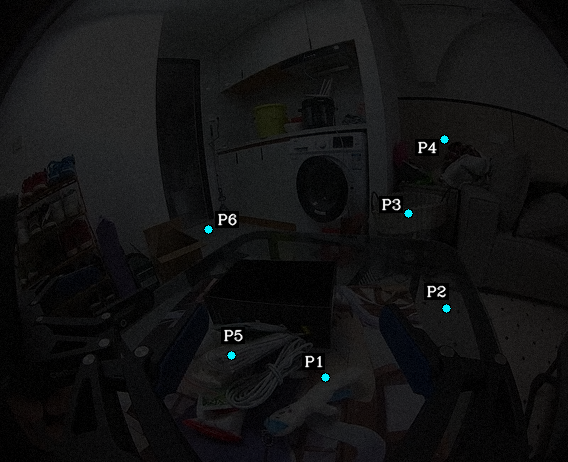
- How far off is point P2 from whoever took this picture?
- about 31.6 cm
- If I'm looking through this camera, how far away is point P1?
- about 23.0 cm
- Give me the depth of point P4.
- about 131.2 cm
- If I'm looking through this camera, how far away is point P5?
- about 19.6 cm
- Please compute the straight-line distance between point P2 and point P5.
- about 36.2 cm
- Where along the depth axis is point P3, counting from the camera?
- about 102.8 cm
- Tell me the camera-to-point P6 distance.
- about 237.4 cm
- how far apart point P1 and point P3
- about 103.3 cm
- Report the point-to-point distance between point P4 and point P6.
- about 255.3 cm
